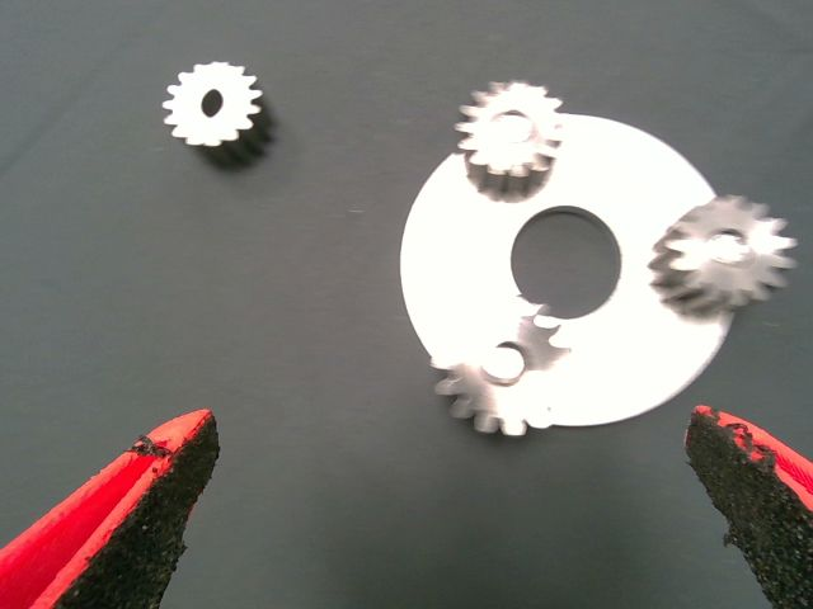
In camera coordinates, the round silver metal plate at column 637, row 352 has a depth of 0.200m.
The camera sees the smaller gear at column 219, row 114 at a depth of 0.218m.
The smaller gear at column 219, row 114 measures 0.046m across.
